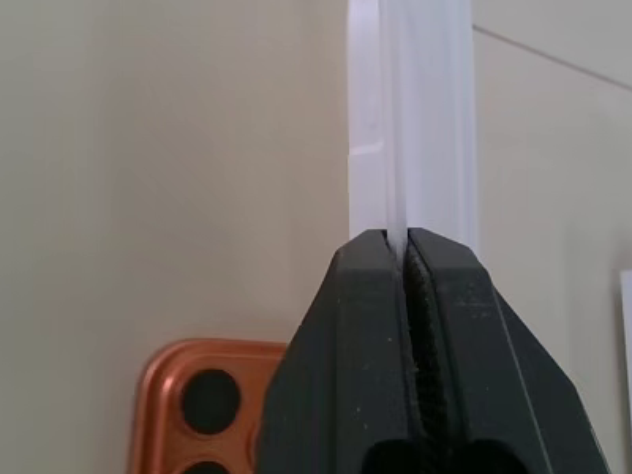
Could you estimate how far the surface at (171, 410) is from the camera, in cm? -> approx. 13.4 cm
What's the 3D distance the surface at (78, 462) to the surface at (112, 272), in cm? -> approx. 4.3 cm
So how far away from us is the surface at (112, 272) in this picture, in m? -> approx. 0.152 m
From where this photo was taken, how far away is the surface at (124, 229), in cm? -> approx. 15.6 cm
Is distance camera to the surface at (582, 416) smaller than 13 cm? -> yes
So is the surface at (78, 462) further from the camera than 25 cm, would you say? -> no
